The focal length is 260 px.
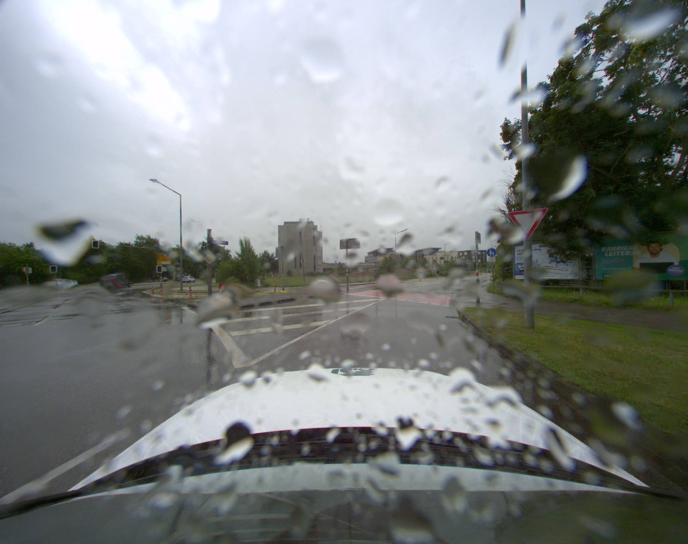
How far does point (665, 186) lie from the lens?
13.9m

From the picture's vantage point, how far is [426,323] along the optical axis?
7919 mm

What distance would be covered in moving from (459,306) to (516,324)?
4452 millimetres

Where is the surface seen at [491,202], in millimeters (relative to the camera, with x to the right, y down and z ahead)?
(3789, -1772, 6841)

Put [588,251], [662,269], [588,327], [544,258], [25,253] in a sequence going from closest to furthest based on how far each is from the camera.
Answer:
[588,327]
[662,269]
[544,258]
[588,251]
[25,253]

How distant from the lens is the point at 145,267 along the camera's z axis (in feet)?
243

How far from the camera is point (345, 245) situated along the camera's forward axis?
2111cm

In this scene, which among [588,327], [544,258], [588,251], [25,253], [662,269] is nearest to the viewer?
[588,327]

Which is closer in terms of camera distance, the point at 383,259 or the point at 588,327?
the point at 588,327

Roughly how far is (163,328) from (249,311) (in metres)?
29.8

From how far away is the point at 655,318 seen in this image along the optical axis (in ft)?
26.0

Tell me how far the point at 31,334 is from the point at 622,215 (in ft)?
83.2

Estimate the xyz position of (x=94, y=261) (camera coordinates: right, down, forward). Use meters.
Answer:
(-53.05, -1.84, 53.75)

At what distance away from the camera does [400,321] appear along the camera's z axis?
27.4 feet

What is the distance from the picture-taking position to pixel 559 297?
12.2 metres

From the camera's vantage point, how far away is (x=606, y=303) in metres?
10.6

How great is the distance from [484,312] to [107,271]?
3217 inches

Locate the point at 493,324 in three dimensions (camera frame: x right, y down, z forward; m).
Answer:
(3.92, 1.45, 6.97)

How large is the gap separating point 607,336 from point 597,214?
1196 centimetres

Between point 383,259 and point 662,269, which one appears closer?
point 662,269

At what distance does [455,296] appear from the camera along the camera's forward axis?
52.4 feet

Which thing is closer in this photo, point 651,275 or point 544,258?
point 651,275

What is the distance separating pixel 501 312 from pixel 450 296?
21.8ft
